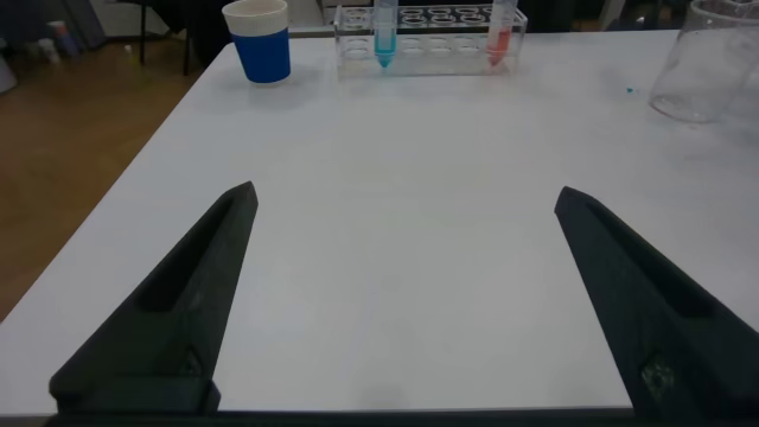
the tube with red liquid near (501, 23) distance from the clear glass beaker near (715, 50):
8.4 inches
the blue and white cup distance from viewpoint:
17.3 inches
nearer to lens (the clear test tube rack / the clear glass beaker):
The clear glass beaker
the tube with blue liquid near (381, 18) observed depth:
18.2 inches
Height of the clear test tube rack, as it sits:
2.4 inches
